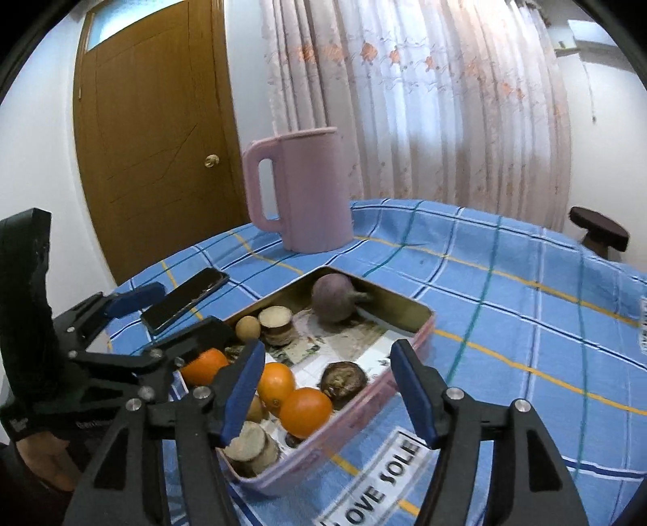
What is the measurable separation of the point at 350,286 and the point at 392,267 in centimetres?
12.6

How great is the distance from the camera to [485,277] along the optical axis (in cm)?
29.7

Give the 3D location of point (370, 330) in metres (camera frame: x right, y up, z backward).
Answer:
(0.046, -0.054, -0.251)

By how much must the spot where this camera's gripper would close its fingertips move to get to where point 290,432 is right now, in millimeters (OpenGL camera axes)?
(-26, -71, -19)

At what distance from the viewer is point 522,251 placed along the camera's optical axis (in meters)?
0.28

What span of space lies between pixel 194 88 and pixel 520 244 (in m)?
1.22

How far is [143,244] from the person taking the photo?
87.1cm

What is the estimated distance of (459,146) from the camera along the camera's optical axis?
1.05 meters

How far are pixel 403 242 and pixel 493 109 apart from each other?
1326 millimetres

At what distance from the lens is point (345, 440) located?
0.15 meters

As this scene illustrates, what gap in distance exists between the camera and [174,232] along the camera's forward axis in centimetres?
93.8

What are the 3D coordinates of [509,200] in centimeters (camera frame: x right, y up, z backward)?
(120.9, 51.3, -125.0)

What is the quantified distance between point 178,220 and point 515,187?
196.2 centimetres

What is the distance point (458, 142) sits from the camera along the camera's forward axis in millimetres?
1034

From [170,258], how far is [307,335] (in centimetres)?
34.6

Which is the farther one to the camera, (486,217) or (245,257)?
(245,257)

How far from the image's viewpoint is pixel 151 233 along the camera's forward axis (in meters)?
0.88

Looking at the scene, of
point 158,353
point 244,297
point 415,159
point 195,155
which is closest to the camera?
point 158,353

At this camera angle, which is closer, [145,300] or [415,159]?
[145,300]

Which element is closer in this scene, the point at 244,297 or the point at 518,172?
the point at 244,297

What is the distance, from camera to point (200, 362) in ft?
0.57

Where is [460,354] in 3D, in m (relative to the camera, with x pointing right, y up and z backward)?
(0.127, -0.072, -0.202)

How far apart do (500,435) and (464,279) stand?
28.5 cm

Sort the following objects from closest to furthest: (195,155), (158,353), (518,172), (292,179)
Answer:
1. (158,353)
2. (292,179)
3. (195,155)
4. (518,172)

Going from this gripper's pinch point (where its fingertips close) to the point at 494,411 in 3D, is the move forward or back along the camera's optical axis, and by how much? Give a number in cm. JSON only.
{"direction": "back", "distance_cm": 6.6}

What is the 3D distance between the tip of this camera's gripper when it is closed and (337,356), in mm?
106

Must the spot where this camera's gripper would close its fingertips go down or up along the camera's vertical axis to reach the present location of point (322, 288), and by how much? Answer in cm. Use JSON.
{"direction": "up", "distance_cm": 2.7}
